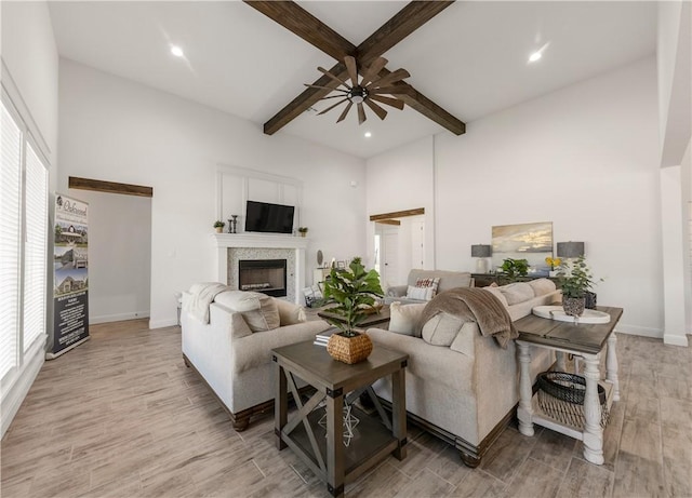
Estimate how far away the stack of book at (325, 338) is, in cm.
199.3
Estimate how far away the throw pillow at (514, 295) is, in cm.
254.4
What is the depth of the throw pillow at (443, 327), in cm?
184.8
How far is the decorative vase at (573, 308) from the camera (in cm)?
225.2
